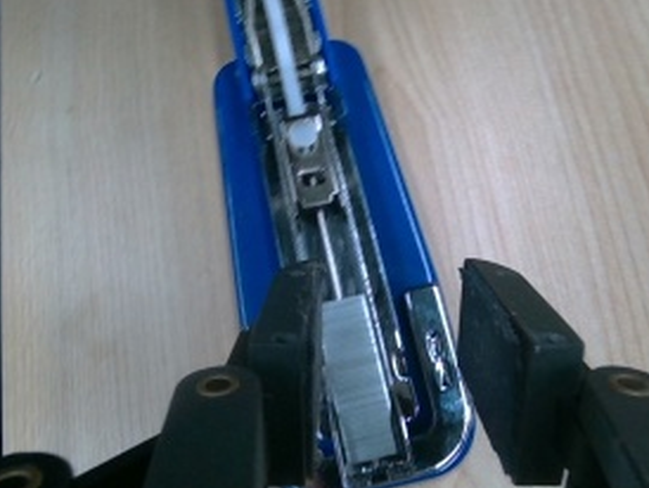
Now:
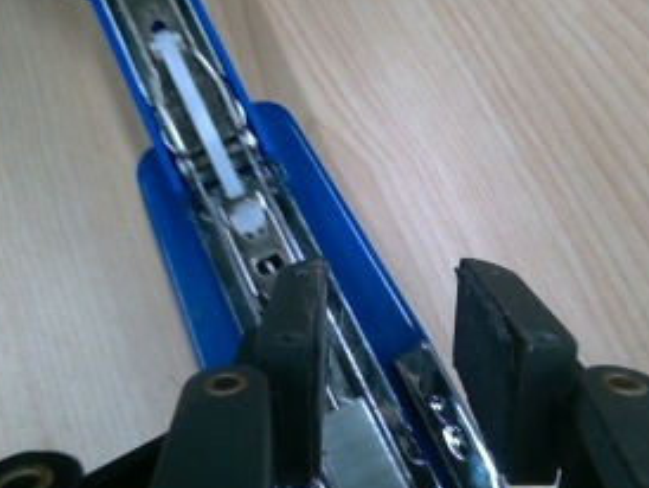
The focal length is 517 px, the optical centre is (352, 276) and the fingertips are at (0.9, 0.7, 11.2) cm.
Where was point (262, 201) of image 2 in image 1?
[319, 124]
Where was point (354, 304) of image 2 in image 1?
[379, 234]
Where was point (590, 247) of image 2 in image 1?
[612, 238]
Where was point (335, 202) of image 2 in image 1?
[384, 146]
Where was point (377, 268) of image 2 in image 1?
[409, 213]
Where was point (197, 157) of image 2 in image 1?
[271, 76]
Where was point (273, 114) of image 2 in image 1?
[346, 54]
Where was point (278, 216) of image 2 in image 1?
[329, 141]
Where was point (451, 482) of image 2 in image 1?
[428, 405]
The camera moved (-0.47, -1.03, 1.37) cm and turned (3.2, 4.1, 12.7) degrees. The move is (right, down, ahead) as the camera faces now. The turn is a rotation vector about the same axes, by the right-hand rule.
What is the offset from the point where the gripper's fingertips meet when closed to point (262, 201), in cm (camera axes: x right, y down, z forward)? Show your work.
Same point in image 1: (319, 124)
Lens distortion: small
Without the rotation = (319, 124) rotated by (-3.2, -4.1, -12.7) degrees = (253, 168)
Disparity in y = 168 - 201 = -33 px
Pixels from centre = 168 - 276 = -108 px
Depth = (focal length × move down - pixels from centre × move ahead) / disparity = (517 × (-1.03) - (-108) × 1.37) / (-33) = (-532.51 - (-147.96)) / (-33) = -384.55 / (-33) = 11.7 cm
Right of the camera = (x - centre x) × depth / focal length = (262 - 352) × 11.7 / 517 = -2.0 cm
Down from the camera = (y - centre y) × depth / focal length = (201 - 276) × 11.7 / 517 = -1.7 cm
From the fingertips = (right, down, depth) - fingertips = (-2.0, -1.7, 11.7) - (0.9, 0.7, 11.2) = (-2.9, -2.4, 0.5) cm
Between the fingers? no
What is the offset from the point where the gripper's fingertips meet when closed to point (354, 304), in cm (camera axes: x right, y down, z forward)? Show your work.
Same point in image 1: (379, 234)
Lens distortion: small
Without the rotation = (379, 234) rotated by (-3.2, -4.1, -12.7) degrees = (336, 262)
Disparity in y = 262 - 304 = -42 px
Pixels from centre = 262 - 276 = -14 px
Depth = (focal length × move down - pixels from centre × move ahead) / disparity = (517 × (-1.03) - (-14) × 1.37) / (-42) = (-532.51 - (-19.18)) / (-42) = -513.33 / (-42) = 12.2 cm
Right of the camera = (x - centre x) × depth / focal length = (354 - 352) × 12.2 / 517 = 0.0 cm
Down from the camera = (y - centre y) × depth / focal length = (304 - 276) × 12.2 / 517 = 0.7 cm
From the fingertips = (right, down, depth) - fingertips = (0.0, 0.7, 12.2) - (0.9, 0.7, 11.2) = (-0.9, 0.0, 1.0) cm
Between the fingers? maybe
